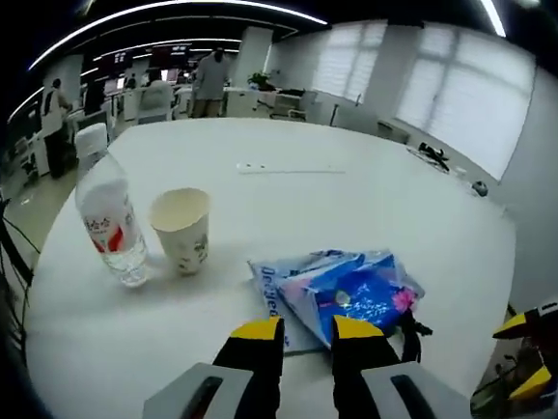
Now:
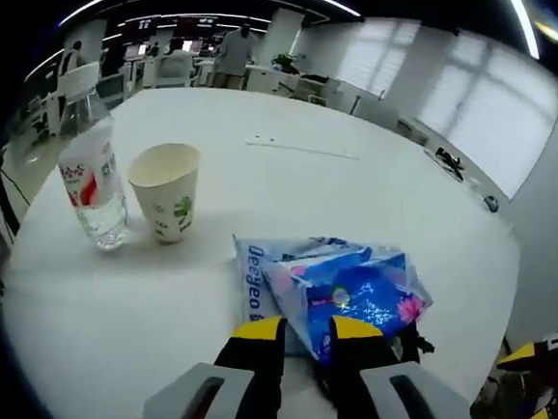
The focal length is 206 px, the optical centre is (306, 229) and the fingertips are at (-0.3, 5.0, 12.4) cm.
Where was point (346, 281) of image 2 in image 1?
[345, 285]
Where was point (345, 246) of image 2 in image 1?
[341, 256]
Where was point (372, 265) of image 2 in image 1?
[366, 269]
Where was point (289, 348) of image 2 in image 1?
[302, 345]
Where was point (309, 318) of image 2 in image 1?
[320, 317]
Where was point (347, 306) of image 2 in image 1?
[349, 304]
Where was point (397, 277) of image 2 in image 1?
[389, 275]
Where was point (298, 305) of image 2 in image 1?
[311, 309]
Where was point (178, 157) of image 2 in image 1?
[191, 201]
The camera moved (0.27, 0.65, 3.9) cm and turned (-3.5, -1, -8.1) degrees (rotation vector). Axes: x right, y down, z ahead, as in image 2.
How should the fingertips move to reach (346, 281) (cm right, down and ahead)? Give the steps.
In image 1: (345, 285)
Lens distortion: small
Corrected for the turn = (345, 285) rotated by (3.5, 1, 8.1) degrees = (341, 277)
Disparity in x = 341 - 346 = -5 px, too small to triangulate
Estimated depth ~ 16.8 cm
Right of the camera ~ 3.3 cm
Down from the camera ~ 4.4 cm
From the fingertips = (right, down, depth) - fingertips = (3.3, 4.4, 16.8) - (-0.3, 5.0, 12.4) = (3.6, -0.6, 4.4) cm
Is that point where the fingertips would close? no
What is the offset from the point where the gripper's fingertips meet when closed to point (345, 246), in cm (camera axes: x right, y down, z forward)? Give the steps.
In image 1: (341, 256)
Lens distortion: small
Corrected for the turn = (341, 256) rotated by (3.5, 1, 8.1) degrees = (341, 248)
Disparity in x = 341 - 345 = -4 px, too small to triangulate
Estimated depth ~ 24.9 cm
Right of the camera = (x - centre x) * depth / focal length = (345 - 306) * 24.9 / 206 = 4.7 cm
Down from the camera = (y - centre y) * depth / focal length = (246 - 229) * 24.9 / 206 = 2.1 cm
From the fingertips = (right, down, depth) - fingertips = (4.7, 2.1, 24.9) - (-0.3, 5.0, 12.4) = (5.0, -2.9, 12.5) cm
Is that point where the fingertips would close? no
